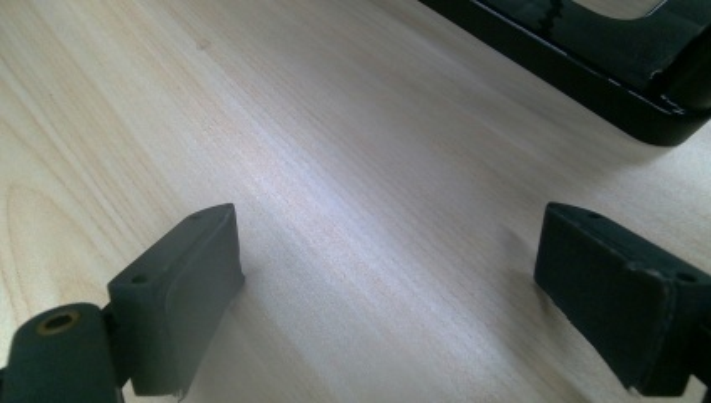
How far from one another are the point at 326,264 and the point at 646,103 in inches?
4.41

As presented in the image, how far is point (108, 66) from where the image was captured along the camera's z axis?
145 mm

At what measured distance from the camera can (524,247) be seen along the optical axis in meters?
0.105

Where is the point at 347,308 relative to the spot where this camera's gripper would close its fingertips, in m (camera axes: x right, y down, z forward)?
(-0.011, 0.023, -0.013)

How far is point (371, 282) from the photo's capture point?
0.102 m

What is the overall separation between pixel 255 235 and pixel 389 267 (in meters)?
0.041

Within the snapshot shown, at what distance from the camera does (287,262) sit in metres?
0.105

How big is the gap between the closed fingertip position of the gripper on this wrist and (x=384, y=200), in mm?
7

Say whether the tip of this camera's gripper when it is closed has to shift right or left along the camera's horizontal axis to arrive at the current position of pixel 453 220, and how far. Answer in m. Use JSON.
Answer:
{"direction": "right", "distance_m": 0.021}

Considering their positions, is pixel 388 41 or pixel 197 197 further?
pixel 388 41

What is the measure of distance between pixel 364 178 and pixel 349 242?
0.073ft

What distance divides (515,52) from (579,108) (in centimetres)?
3.1

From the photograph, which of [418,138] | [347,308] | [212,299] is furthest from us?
[418,138]

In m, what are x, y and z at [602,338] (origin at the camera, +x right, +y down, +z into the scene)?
(0.047, 0.026, 0.069)

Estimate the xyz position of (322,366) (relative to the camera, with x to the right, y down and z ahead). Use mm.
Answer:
(-8, 42, 92)

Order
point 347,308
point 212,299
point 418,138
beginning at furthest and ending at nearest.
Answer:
point 418,138 > point 347,308 > point 212,299

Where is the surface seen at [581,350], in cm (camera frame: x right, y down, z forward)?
(5.8, 3.8, 9.2)

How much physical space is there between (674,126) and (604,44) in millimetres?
36

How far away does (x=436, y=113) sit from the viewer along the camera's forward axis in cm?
12.9

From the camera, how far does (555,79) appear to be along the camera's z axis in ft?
0.429

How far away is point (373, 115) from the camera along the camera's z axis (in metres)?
0.130

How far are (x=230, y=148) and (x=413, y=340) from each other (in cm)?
8.4

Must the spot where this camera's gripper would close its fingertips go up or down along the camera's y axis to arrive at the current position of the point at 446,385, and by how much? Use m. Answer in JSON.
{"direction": "down", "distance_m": 0.039}

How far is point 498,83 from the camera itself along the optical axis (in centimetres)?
13.4

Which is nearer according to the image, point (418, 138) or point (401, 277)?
point (401, 277)

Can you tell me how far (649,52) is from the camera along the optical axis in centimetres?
12.2

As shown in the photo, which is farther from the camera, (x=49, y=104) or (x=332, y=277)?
(x=49, y=104)
